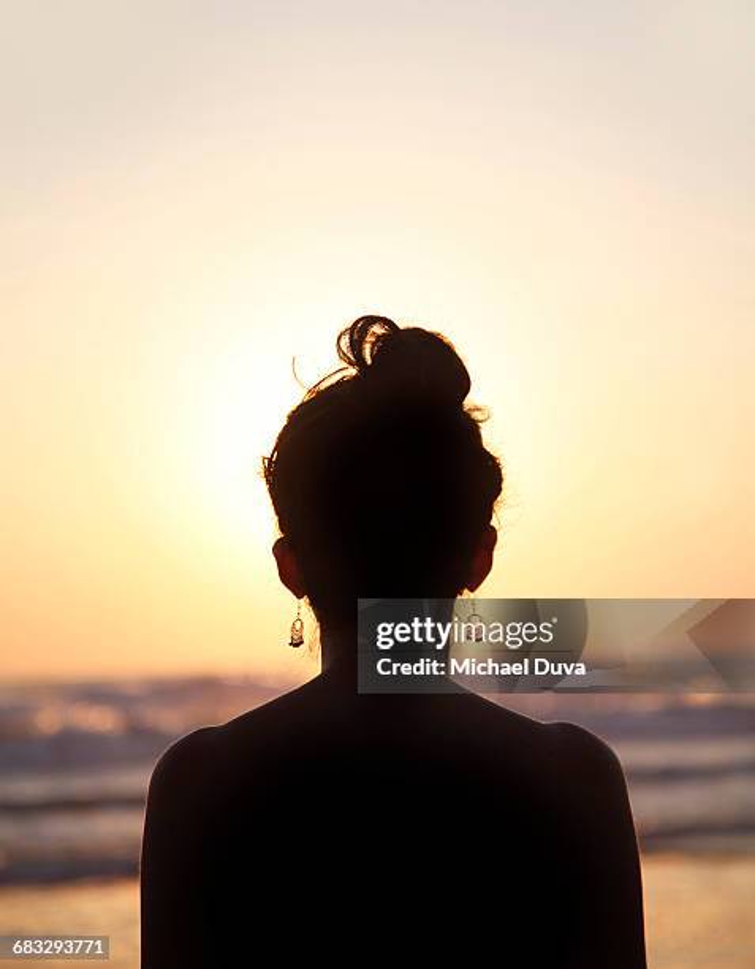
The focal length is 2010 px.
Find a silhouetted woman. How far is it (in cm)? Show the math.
Location: (385, 768)
Endpoints: (375, 317), (394, 963)
Span in the image = √((394 − 375)² + (963 − 317)²) = 646 px
Physical span ≈ 50.0 cm
Distance from the camera = focal length × physical span ÷ span in the image = 2010 × 50.0 ÷ 646 = 155.6 cm
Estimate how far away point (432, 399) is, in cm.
158.4
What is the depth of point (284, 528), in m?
1.580
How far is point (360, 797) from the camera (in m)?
1.548
